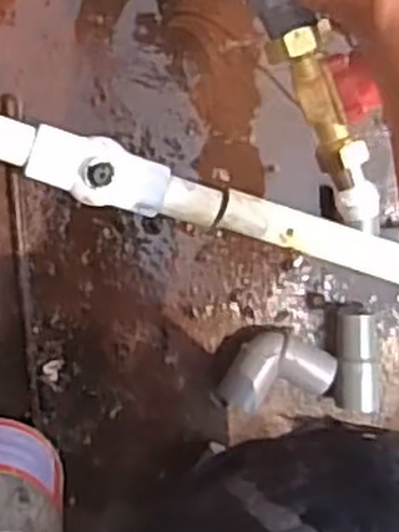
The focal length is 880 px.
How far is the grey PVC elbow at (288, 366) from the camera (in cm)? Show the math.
Endpoints: (221, 379), (335, 378)
True size ≈ 8.6 cm
Size in the image = √((335 − 221)² + (379 − 378)²) = 114 px
Depth = focal length × true size / size in the image = 880 × 8.6 / 114 = 66.4 cm
